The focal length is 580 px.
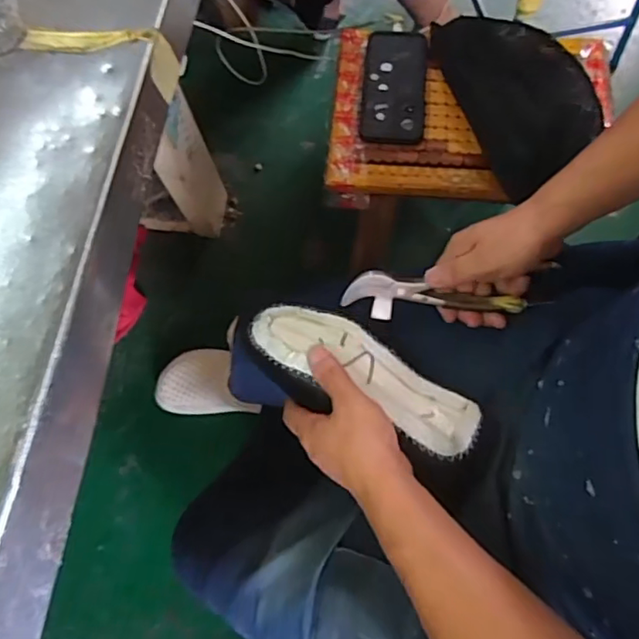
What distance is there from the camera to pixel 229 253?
119.0 cm

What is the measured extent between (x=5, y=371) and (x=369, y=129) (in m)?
0.481

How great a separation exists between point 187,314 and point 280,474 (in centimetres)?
53.4

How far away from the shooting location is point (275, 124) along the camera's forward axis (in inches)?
49.92

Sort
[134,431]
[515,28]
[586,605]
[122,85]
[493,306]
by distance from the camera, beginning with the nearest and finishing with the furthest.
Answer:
1. [586,605]
2. [122,85]
3. [493,306]
4. [515,28]
5. [134,431]

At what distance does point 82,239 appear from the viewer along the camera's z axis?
1.359ft

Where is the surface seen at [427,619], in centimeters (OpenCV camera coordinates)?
(7.0, 19.1, 39.3)

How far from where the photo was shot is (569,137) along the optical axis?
0.615 m

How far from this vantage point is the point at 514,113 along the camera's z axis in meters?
0.654

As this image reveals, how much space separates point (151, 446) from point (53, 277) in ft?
2.398

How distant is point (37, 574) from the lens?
0.388 m

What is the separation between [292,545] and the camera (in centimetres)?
56.1

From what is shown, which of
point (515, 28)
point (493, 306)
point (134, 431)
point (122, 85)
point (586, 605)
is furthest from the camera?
point (134, 431)

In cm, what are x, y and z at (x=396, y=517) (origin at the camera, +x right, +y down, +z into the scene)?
(5.6, 14.0, 43.2)

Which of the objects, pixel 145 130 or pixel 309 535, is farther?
pixel 309 535

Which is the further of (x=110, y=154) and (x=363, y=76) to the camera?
(x=363, y=76)

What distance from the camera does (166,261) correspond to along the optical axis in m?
1.146

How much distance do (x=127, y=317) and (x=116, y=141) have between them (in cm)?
72.1

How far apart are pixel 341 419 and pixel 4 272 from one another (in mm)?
272

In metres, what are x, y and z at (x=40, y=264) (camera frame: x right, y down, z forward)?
(-0.199, -0.041, 0.416)

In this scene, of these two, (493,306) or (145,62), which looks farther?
(493,306)

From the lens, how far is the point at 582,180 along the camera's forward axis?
45.0 cm

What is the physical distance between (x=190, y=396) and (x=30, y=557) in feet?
2.153
